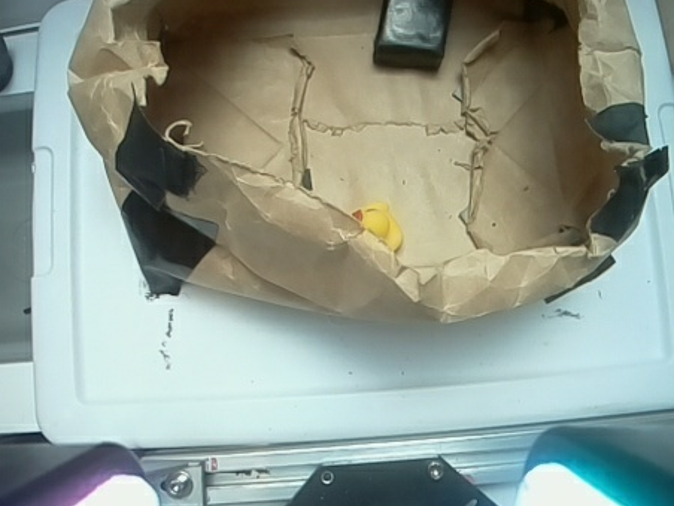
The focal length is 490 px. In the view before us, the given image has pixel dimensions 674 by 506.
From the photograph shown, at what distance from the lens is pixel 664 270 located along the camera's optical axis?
0.973 ft

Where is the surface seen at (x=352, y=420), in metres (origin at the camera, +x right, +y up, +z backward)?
(0.010, -0.099, -0.285)

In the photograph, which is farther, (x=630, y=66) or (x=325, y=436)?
(x=325, y=436)

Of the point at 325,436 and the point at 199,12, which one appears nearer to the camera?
the point at 325,436

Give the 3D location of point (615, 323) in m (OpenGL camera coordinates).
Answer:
(0.168, -0.041, -0.292)

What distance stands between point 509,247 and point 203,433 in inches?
8.48

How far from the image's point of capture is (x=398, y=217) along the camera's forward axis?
30.7cm

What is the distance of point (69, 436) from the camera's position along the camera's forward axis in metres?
0.29

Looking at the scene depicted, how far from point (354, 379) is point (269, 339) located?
0.186ft

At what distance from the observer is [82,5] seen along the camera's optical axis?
0.34m

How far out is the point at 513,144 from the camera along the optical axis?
31.1 centimetres

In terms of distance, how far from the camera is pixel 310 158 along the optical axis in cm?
31.3

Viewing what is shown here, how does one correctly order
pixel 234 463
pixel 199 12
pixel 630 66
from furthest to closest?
pixel 199 12 → pixel 234 463 → pixel 630 66

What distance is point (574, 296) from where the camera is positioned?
29.5cm

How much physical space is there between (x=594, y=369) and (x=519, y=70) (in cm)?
19.2

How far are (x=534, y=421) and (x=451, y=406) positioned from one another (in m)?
0.05

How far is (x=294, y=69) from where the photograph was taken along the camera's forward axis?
32.6 centimetres

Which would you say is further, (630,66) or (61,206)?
(61,206)

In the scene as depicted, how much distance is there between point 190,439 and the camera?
0.28 meters

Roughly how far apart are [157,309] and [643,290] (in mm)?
298

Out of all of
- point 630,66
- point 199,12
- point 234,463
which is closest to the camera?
point 630,66

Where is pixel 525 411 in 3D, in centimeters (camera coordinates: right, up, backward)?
(11.2, -9.3, -28.3)

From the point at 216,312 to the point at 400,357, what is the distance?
115 millimetres
